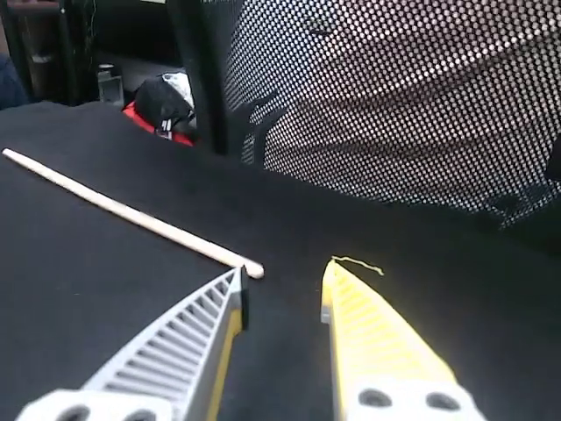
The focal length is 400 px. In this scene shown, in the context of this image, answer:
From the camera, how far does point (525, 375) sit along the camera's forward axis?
14.0 cm

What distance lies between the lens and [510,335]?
0.15m

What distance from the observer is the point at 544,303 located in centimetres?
17.0

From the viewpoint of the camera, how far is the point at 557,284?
0.18 metres

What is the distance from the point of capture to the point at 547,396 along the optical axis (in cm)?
13.4

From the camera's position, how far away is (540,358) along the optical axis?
0.480 ft

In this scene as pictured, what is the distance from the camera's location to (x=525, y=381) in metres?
0.14
